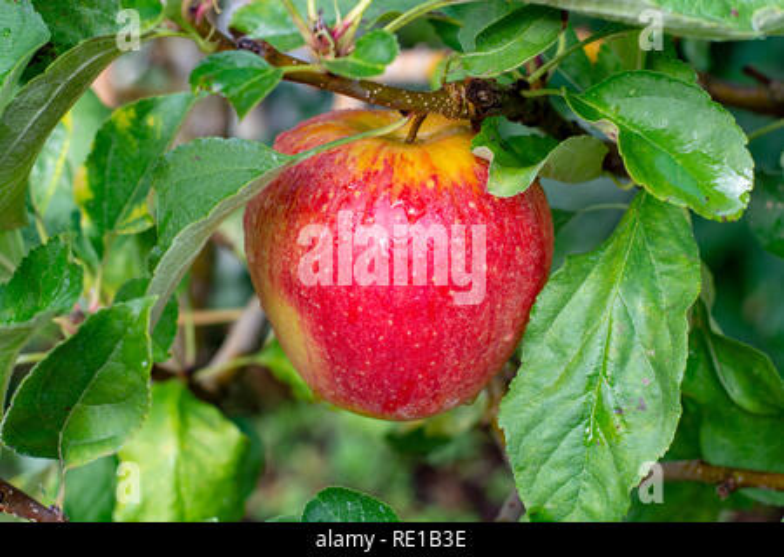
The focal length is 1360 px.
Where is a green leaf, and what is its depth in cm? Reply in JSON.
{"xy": [605, 369], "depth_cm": 33.5}
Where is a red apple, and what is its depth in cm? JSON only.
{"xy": [394, 263], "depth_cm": 33.0}
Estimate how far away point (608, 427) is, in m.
0.33
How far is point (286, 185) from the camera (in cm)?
34.5
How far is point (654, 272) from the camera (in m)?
0.34
